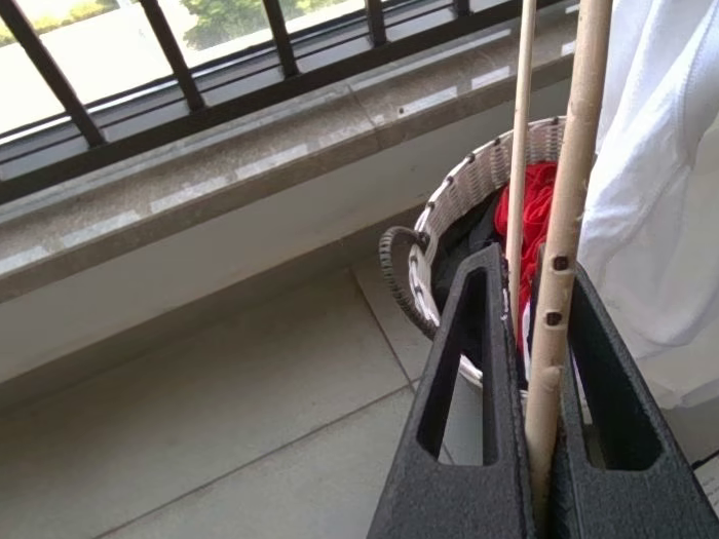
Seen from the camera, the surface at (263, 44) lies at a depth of 908 mm.
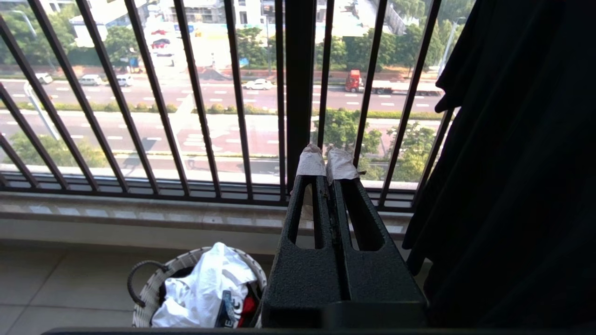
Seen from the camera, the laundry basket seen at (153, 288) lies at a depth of 933 mm.
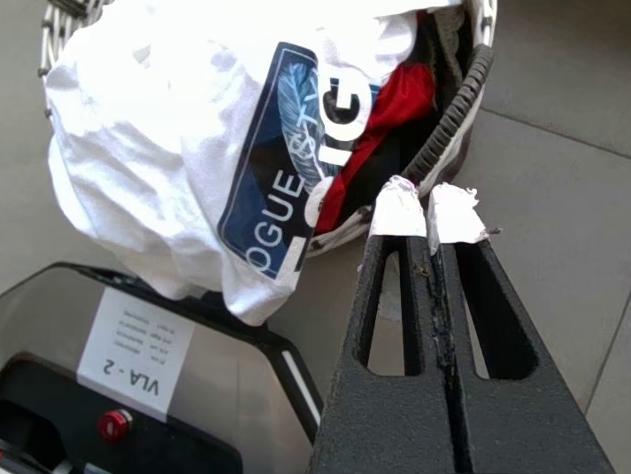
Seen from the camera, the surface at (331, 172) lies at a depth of 361 mm.
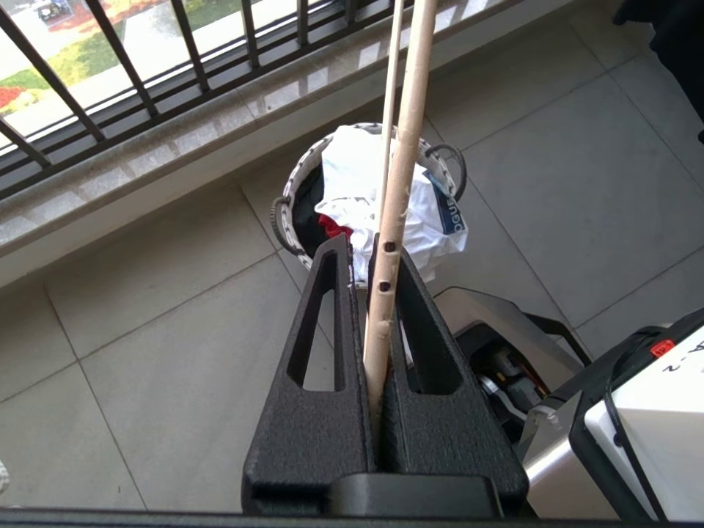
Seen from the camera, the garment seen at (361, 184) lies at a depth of 963 mm.
